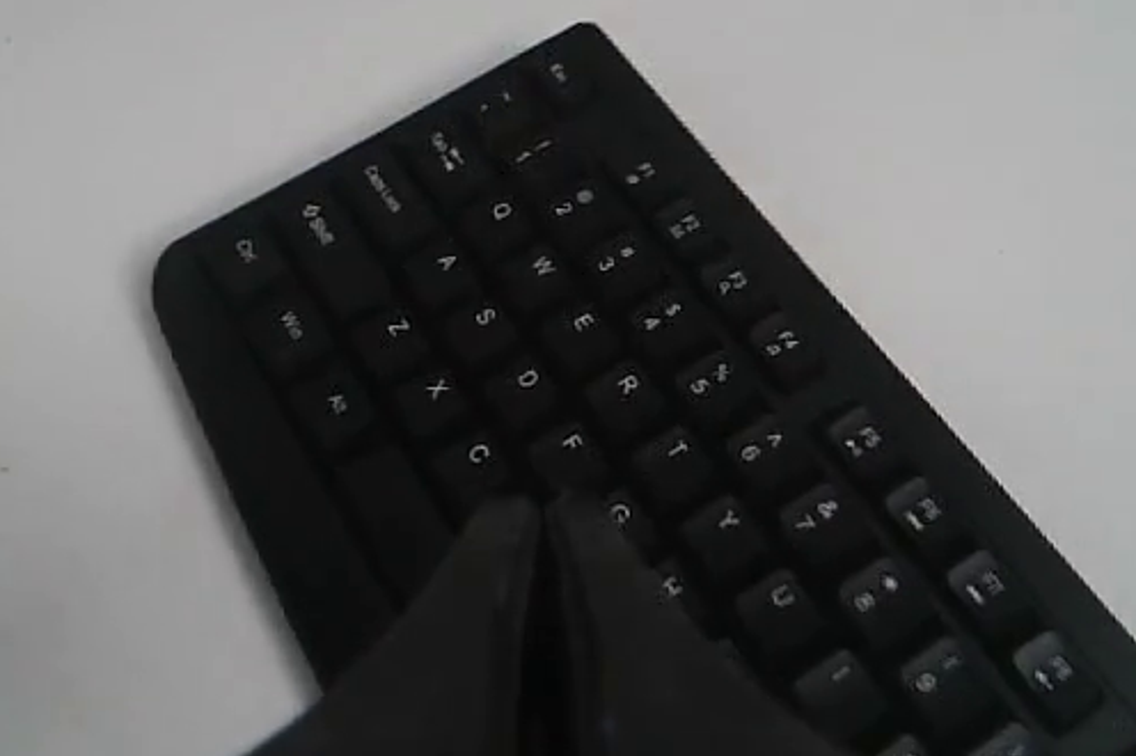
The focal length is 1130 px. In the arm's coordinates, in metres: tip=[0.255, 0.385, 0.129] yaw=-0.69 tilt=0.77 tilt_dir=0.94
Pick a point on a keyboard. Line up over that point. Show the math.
Keyboard: pixel (523, 292)
Going straight down, the gripper lands at: (552, 733)
Error right in the image: about -0.006 m
Error up in the image: about 0.099 m
Image right, in the arm's axes = (cos(yaw), sin(yaw)) = (cos(-0.69), sin(-0.69)) = (0.771, -0.637)
Image up, in the arm's axes = (-sin(yaw), cos(yaw)) = (0.637, 0.771)
Move = error right * image right + error up * image up = -0.006 * (0.771, -0.637) + 0.099 * (0.637, 0.771) = (0.058, 0.080) m
Goal = tip + move = (0.255, 0.385) + (0.058, 0.080) = (0.313, 0.465) m
Length of the move = sqrt(0.058^2 + 0.080^2) = 0.099 m
Lined up before moving (within 0.02 m)? 0.099 >= 0.02, so no
